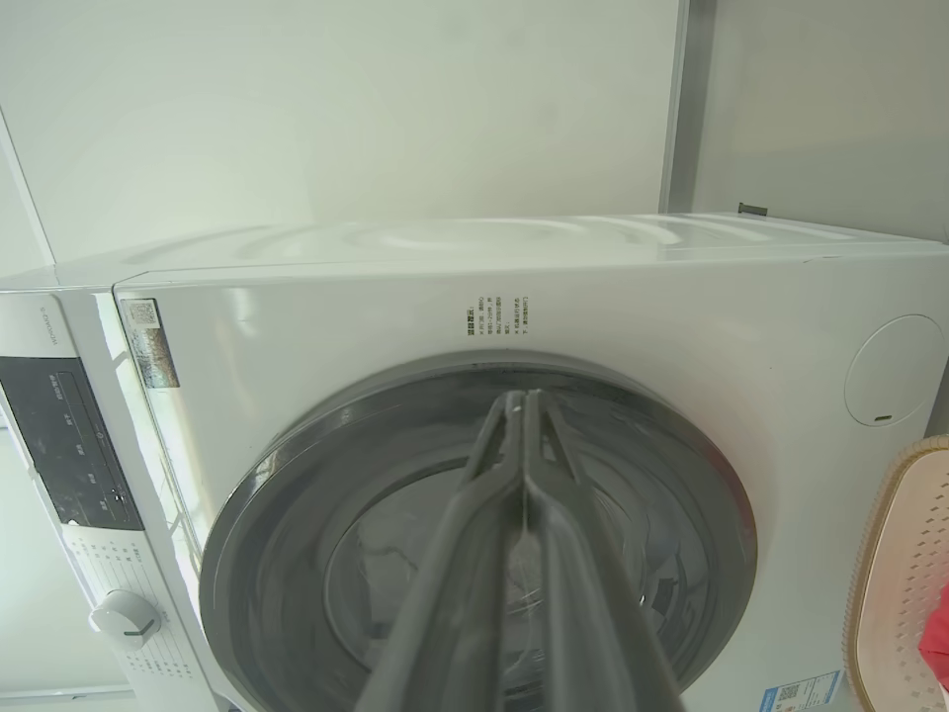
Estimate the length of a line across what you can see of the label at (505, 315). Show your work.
Real span ≈ 4.9 cm
Endpoints: (466, 315), (529, 315)
Span in the image = 529 - 466 = 63 px
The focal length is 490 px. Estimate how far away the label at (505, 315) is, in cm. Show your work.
Depth = focal length * real span / span in the image = 490 * 4.9 / 63 = 38.1 cm
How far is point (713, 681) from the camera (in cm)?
58.4
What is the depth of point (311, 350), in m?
0.372
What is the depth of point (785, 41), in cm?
70.0
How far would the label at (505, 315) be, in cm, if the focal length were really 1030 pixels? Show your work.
Depth = focal length * real span / span in the image = 1030 * 4.9 / 63 = 80.1 cm
